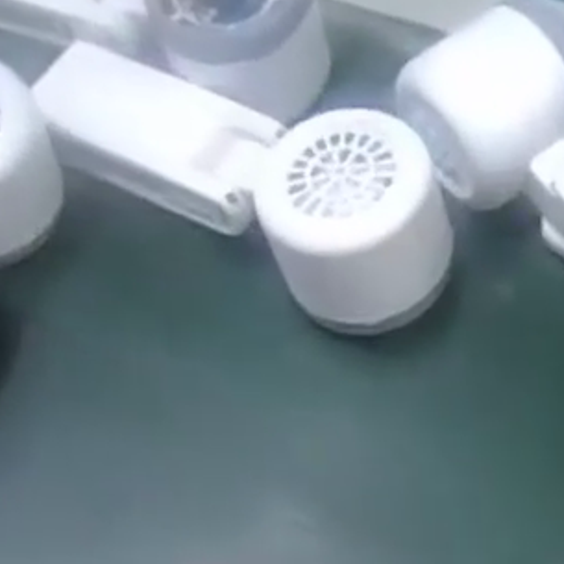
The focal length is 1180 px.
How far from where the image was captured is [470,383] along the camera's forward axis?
396mm

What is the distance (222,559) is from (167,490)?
0.03 meters

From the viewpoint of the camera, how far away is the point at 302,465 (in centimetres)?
38.8

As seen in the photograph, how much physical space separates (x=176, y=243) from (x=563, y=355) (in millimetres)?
145

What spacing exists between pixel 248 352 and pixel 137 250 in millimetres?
59

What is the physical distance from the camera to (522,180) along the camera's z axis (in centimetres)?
39.9

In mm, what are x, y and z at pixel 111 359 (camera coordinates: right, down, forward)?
(-58, 27, 419)

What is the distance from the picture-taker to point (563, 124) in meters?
0.40

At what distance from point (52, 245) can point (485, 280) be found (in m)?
0.16

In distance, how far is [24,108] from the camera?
41.2 centimetres

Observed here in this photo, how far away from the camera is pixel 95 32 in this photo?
456 mm

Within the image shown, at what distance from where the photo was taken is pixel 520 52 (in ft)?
1.30

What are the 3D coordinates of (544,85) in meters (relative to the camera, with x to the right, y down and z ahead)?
(0.087, -0.065, 0.394)

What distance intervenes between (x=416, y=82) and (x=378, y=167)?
0.04 metres

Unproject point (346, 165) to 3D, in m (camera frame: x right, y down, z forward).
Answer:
(0.021, -0.036, 0.379)

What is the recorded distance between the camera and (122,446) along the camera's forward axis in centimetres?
39.9

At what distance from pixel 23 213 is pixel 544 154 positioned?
0.18m

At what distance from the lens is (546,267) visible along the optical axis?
411mm
